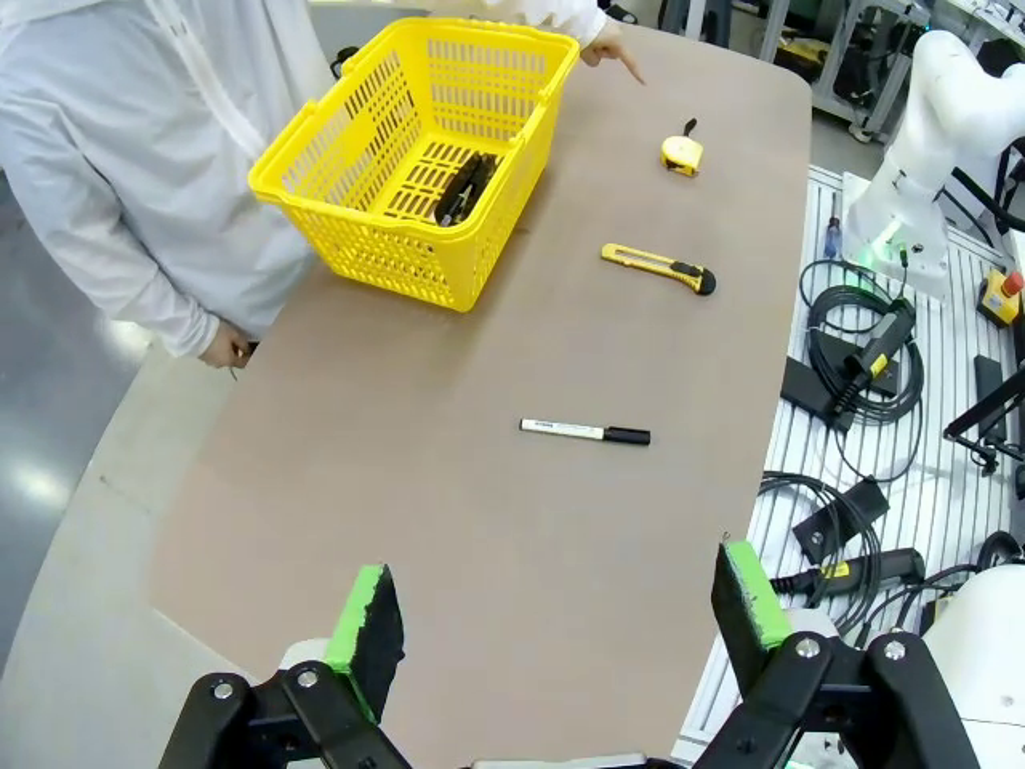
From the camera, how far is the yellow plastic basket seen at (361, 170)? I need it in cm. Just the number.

68.4

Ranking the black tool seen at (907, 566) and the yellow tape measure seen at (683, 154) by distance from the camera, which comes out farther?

yellow tape measure

